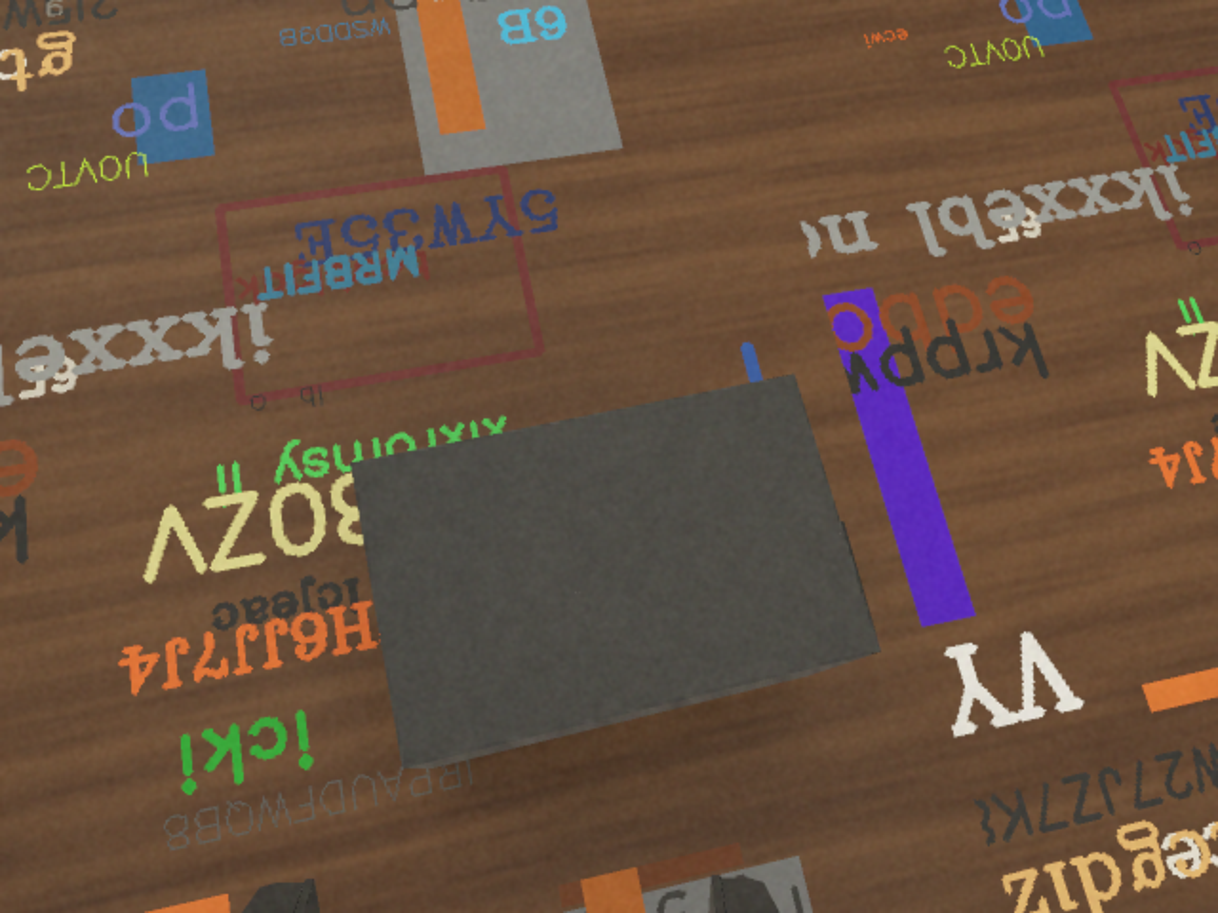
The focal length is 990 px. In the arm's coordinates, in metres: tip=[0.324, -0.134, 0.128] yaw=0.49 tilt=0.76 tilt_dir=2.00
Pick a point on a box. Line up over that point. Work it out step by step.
Box: at (606, 569)
Going straight down, the gripper lands at: (523, 833)
Gap right in the picture ≈ 0.018 m
Gap up in the picture ≈ 0.057 m
Picture right, in the arm's axes = (cos(yaw), sin(yaw)) = (cos(0.49), sin(0.49)) = (0.882, 0.471)
Picture up, in the arm's axes = (-sin(yaw), cos(yaw)) = (-0.471, 0.882)
Move = gap right × picture right + gap up × picture up = 0.018 × (0.882, 0.471) + 0.057 × (-0.471, 0.882) = (-0.011, 0.059) m
Goal = tip + move = (0.324, -0.134) + (-0.011, 0.059) = (0.313, -0.075) m
Distance to move = √((-0.011)² + 0.059²) = 0.060 m
Already lined up (within 0.02 m)? 0.060 ≥ 0.02, so no
